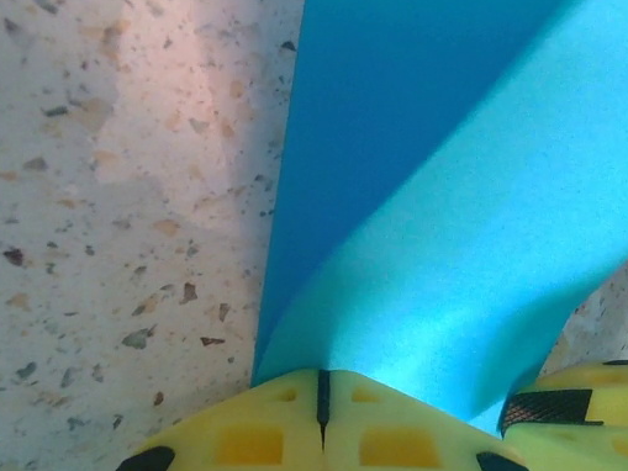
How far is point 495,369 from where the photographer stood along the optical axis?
12.9 cm

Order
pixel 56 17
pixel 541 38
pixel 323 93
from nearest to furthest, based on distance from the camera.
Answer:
pixel 56 17
pixel 323 93
pixel 541 38

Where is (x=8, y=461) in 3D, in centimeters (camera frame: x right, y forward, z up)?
(-4.3, 6.8, -3.2)

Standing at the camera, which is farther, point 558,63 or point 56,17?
point 558,63

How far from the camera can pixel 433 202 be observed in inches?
3.78

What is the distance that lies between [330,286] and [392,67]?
4.0 centimetres

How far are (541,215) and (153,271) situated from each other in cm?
9.3

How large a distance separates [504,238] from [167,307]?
78mm

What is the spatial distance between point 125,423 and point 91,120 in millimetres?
47

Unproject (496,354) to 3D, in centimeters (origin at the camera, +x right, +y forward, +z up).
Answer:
(4.8, 12.6, -3.1)

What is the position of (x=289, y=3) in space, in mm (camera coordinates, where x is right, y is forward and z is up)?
(-4, 69, 34)

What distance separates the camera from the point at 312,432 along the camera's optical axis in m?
0.068

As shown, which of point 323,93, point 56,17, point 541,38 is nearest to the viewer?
point 56,17

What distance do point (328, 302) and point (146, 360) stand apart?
0.033 meters

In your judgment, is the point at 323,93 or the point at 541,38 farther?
the point at 541,38

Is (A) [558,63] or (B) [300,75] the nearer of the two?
(B) [300,75]

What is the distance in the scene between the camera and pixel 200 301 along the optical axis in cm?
7.7

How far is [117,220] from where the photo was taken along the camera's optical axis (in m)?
0.066

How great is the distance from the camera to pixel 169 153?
6.7 cm

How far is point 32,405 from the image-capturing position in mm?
68

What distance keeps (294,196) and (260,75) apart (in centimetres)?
2.0

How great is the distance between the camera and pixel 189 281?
7.5 cm

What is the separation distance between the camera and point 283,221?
8.0 centimetres
